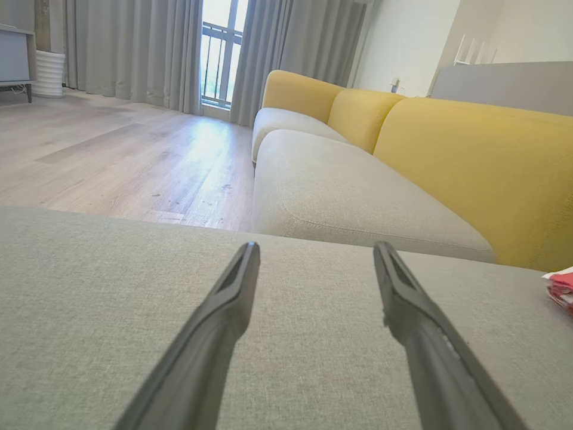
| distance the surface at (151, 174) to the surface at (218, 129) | 1.56m. |
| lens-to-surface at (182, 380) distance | 0.06m. |
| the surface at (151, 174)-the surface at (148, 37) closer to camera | The surface at (151, 174). |
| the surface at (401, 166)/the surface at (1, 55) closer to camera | The surface at (401, 166). |
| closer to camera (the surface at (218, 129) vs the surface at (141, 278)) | The surface at (141, 278). |
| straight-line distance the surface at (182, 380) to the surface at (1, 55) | 2.84m. |
